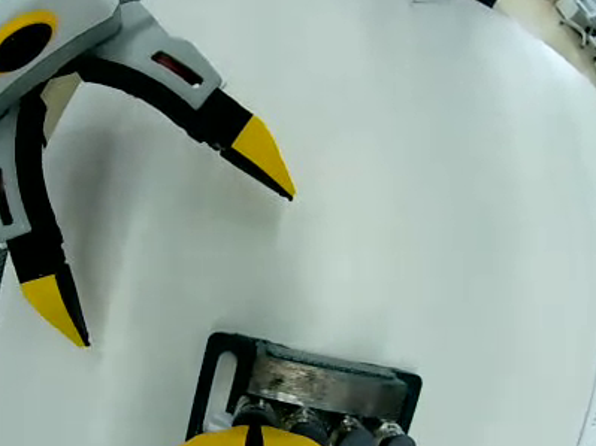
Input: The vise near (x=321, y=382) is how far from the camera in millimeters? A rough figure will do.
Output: Around 136 mm
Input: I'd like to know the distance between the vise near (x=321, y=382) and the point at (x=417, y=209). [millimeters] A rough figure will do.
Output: Around 139 mm
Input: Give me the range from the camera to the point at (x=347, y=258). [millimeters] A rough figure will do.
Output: Around 200 mm
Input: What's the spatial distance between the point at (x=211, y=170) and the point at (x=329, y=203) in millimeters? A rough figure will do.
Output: Around 82 mm
